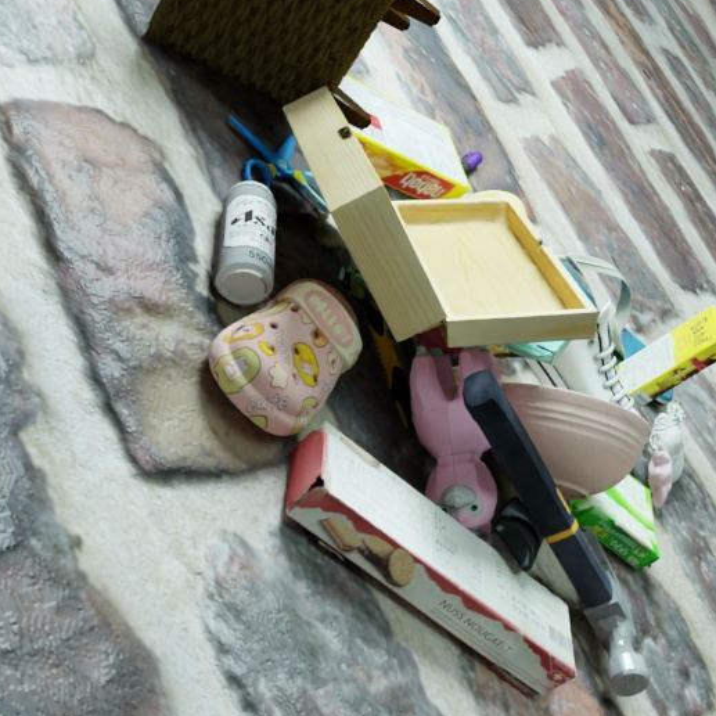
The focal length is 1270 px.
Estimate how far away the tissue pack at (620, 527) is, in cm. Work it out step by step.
Edges: (606, 489), (642, 568)
True size ≈ 8.4 cm
Size in pixels = √((642 − 606)² + (568 − 489)²) = 87 px
Depth = focal length × true size / size in pixels = 1270 × 8.4 / 87 = 122.6 cm
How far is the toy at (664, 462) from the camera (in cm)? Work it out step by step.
Edges: (664, 405), (664, 506)
True size ≈ 10.8 cm
Size in pixels = 506 − 405 = 101 px
Depth = focal length × true size / size in pixels = 1270 × 10.8 / 101 = 135.8 cm
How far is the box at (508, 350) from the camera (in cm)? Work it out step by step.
Edges: (339, 277), (561, 353)
True size ≈ 20.4 cm
Size in pixels = √((561 − 339)² + (353 − 277)²) = 235 px
Depth = focal length × true size / size in pixels = 1270 × 20.4 / 235 = 110.2 cm
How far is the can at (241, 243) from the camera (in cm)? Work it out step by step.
Edges: (249, 179), (241, 306)
True size ≈ 10.0 cm
Size in pixels = √((249 − 241)² + (306 − 179)²) = 127 px
Depth = focal length × true size / size in pixels = 1270 × 10.0 / 127 = 100.0 cm
